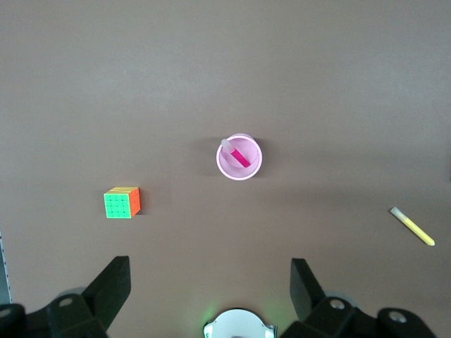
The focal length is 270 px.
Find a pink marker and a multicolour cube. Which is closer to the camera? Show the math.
Pink marker: at (227, 147), depth: about 53.2 cm
Multicolour cube: at (122, 204), depth: about 62.0 cm
Depths: 53.2 < 62.0
Closer: pink marker
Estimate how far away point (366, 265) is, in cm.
66.9
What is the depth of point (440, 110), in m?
0.58
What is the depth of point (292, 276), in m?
0.15
